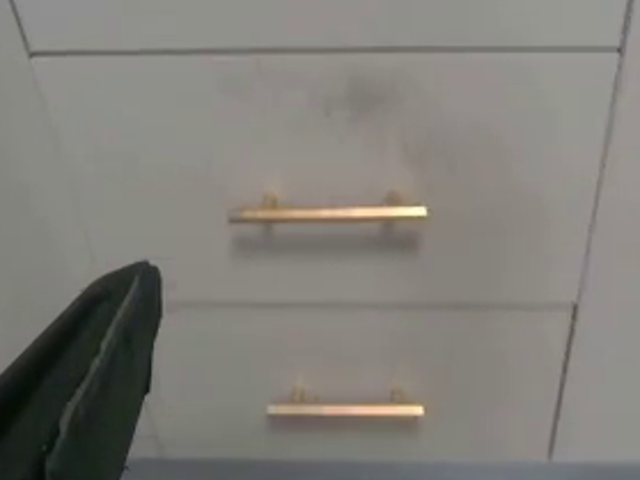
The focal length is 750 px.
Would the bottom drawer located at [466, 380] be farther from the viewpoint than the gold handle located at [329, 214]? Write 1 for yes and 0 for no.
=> 1
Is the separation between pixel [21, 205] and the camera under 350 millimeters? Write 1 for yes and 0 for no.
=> 0
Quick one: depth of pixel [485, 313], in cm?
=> 66.0 centimeters
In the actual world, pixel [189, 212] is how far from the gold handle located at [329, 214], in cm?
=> 11.6 centimeters
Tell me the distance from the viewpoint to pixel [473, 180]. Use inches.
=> 22.7 inches
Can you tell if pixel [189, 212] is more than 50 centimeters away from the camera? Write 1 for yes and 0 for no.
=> 1
